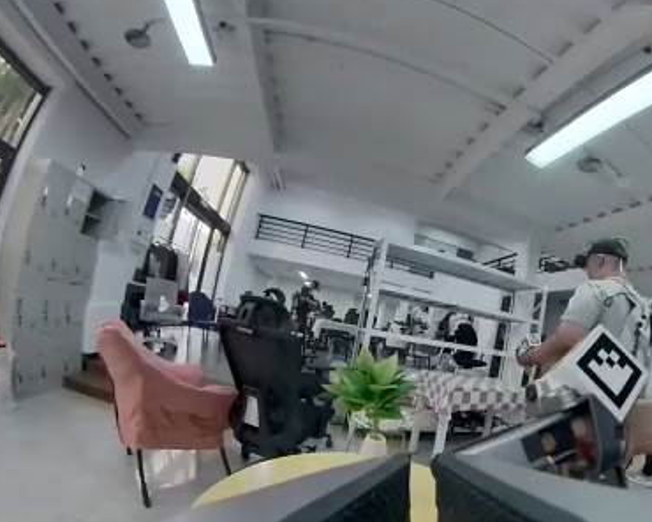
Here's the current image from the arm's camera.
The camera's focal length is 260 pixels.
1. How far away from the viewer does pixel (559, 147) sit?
roughly 1.41 meters
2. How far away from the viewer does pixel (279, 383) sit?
roughly 1.28 meters
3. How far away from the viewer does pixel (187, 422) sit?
roughly 1.21 meters
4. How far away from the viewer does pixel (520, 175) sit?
roughly 2.37 meters
